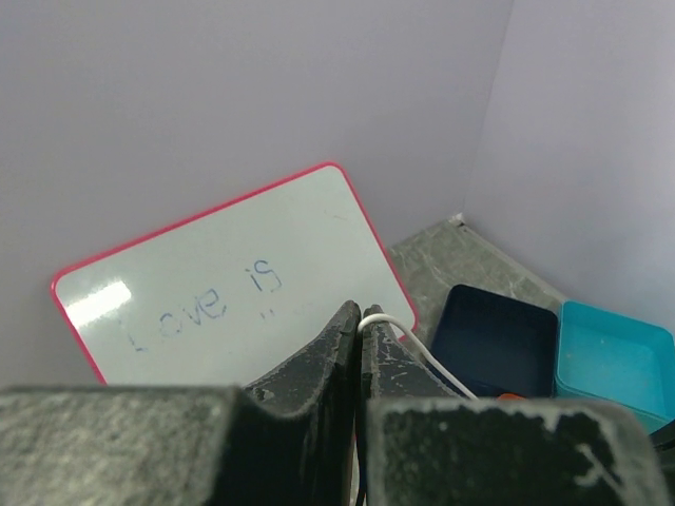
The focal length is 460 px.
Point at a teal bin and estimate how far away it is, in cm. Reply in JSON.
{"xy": [617, 353], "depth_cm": 77.1}
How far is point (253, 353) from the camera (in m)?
0.611
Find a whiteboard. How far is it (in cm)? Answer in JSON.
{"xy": [191, 308], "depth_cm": 58.5}
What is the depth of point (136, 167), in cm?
51.9
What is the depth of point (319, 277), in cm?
67.1
